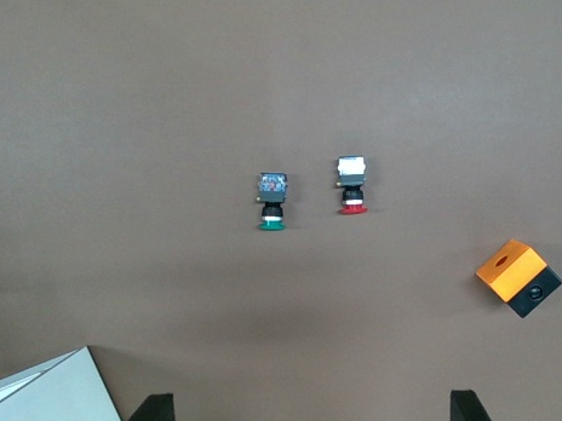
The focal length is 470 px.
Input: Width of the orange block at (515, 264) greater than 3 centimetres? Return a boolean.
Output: True
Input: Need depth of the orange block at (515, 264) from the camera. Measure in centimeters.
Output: 60.2 centimetres.
